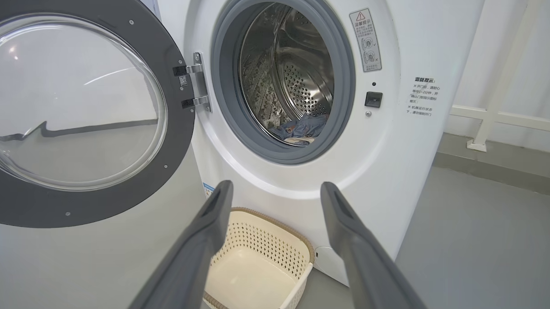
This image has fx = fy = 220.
Q1. Is it more than 60 centimetres from the camera to the spot at pixel column 473, row 172? True or false?
A1. true

Q2. camera to the spot at pixel column 398, row 34 distance pls
(Unit: centimeters) Round it. Write numbers in words.
A2. twenty-six centimetres

Q3. Locate the basket with one point. If it isn't there, say "not visible".
A3. column 270, row 250

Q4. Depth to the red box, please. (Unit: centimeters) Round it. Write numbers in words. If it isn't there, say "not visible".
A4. not visible

